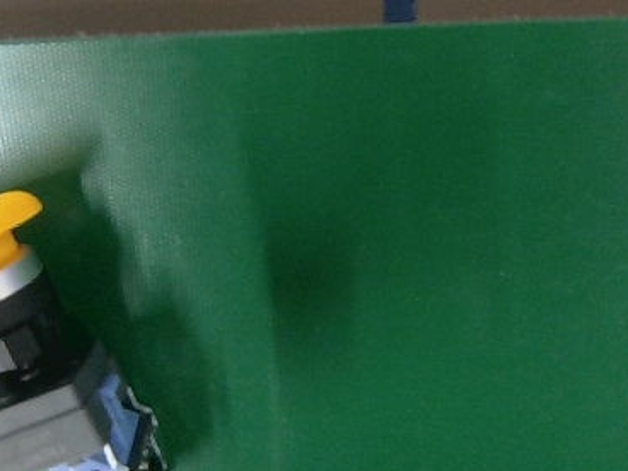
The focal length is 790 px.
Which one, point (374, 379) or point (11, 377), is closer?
point (11, 377)

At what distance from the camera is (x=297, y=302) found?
7.43 inches

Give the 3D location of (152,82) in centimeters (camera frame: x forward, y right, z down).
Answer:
(17.8, -3.6, -3.4)

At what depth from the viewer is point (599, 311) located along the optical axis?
7.44 inches

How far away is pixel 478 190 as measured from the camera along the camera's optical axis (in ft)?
0.603

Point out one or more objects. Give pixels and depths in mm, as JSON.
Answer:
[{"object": "yellow button", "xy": [0, 342], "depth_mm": 165}]

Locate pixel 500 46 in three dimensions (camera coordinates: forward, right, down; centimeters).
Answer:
(17.6, 4.2, -4.2)

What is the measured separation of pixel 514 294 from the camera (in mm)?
188

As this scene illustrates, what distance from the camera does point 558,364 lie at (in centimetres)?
19.1

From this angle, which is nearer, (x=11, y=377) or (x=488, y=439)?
(x=11, y=377)

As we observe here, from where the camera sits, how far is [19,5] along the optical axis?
0.240 meters

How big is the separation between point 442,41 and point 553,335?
74 mm

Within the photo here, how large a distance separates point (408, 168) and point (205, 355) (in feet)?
0.214

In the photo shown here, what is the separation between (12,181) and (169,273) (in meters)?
0.041

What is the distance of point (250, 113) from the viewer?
179mm

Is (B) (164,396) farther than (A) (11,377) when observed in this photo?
Yes

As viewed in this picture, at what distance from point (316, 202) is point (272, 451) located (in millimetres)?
61

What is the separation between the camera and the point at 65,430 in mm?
166
